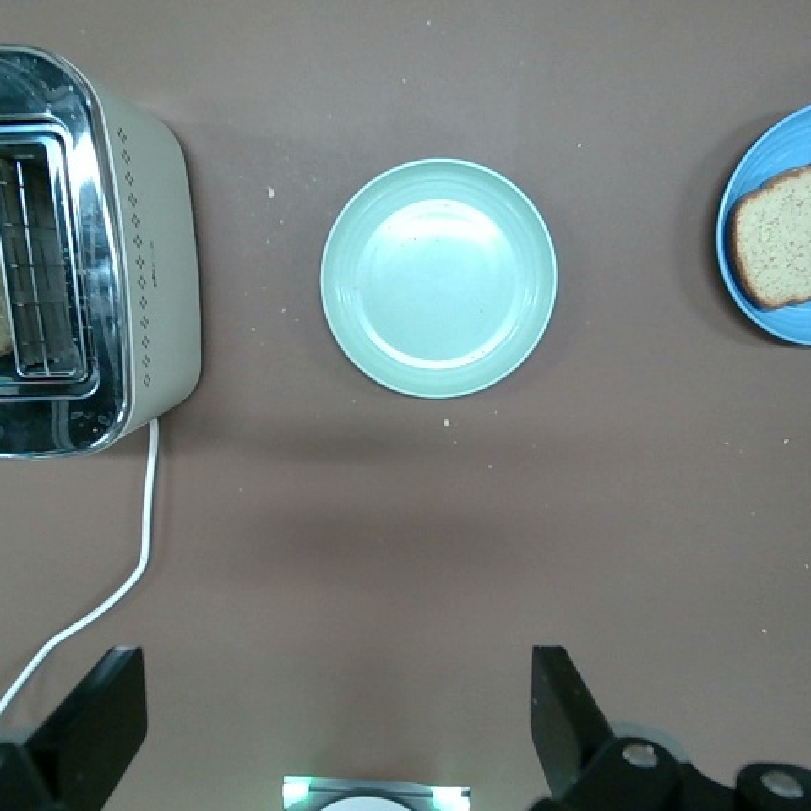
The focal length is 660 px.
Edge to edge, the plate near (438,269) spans 7.8 inches.
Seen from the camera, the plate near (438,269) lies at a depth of 22.2 inches.
